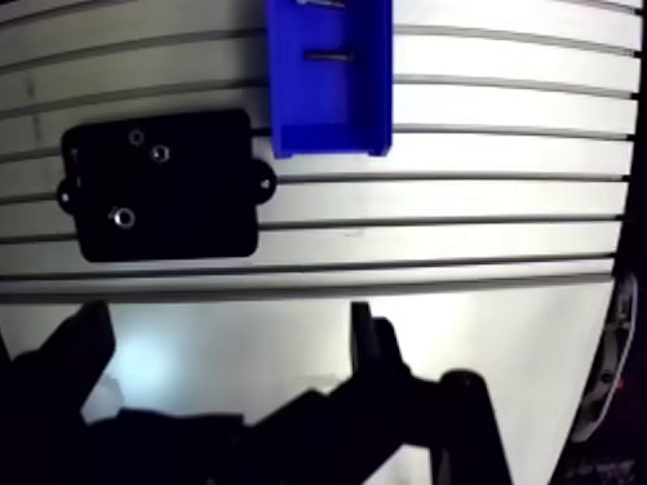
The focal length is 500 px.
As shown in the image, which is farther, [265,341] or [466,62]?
[265,341]

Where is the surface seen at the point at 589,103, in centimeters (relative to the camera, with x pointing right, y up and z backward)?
(29.3, 15.4, -47.3)

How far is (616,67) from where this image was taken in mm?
456

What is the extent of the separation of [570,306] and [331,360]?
304 millimetres

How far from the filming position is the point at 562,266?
551 millimetres

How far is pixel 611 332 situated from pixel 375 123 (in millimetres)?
433

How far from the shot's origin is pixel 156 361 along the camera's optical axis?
56.6 centimetres

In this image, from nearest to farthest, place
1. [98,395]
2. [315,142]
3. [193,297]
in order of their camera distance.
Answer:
[315,142], [193,297], [98,395]

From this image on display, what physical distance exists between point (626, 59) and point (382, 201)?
0.330 m

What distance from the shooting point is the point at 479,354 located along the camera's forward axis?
1.896 ft

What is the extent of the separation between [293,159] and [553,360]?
420 mm

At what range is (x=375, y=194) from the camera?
0.507 m

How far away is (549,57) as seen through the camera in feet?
1.488

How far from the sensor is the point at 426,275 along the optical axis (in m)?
0.546

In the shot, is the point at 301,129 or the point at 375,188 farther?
the point at 375,188

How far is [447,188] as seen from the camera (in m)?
0.508

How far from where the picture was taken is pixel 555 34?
1.454 feet

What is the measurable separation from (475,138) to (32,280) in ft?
1.766

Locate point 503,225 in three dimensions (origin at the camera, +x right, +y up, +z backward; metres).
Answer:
(0.199, 0.020, -0.526)

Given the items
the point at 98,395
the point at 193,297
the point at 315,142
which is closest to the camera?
the point at 315,142

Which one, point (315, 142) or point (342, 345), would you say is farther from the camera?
point (342, 345)

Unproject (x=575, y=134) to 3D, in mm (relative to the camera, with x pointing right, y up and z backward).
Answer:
(281, 122, -492)

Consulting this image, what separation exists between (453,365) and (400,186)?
0.775 feet
